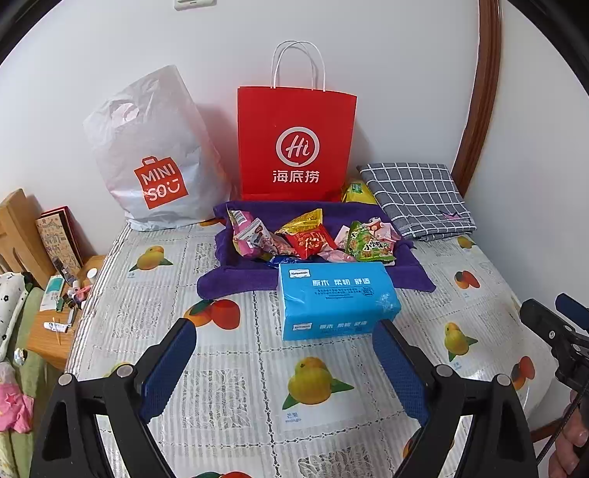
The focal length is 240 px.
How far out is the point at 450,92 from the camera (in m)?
0.489

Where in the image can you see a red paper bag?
(296, 146)

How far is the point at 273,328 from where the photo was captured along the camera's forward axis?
11.90 inches

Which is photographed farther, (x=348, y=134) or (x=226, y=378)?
(x=348, y=134)

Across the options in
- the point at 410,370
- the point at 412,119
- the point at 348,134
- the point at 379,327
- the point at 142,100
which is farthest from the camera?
the point at 412,119

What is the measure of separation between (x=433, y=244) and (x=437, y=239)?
0.028 m

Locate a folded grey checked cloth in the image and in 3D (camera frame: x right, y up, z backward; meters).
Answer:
[416,192], at (0.328, 0.130, -0.575)

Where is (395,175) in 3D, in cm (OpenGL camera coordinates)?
(26.8, 17.1, -57.6)

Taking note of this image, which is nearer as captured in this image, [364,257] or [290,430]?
[290,430]

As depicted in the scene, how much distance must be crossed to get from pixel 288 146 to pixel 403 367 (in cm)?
42.9

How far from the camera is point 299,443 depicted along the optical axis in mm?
181

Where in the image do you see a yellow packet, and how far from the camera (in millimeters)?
[356, 192], 544 millimeters

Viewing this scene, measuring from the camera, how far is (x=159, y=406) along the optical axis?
5.8 centimetres

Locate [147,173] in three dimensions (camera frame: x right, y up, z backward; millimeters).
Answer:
(-273, 129, -373)

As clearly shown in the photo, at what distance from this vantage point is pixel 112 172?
1.143ft

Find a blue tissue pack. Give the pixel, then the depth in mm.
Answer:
[336, 301], 275 mm

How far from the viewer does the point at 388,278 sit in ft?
1.022

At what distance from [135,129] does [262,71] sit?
0.288 metres

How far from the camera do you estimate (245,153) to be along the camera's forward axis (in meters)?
0.430

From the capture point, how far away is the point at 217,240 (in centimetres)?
39.6

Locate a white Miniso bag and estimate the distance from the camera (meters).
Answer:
[152,157], 0.350 meters

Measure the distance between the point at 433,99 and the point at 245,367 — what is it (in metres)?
0.758

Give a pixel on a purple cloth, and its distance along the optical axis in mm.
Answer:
[241, 281], 333 mm
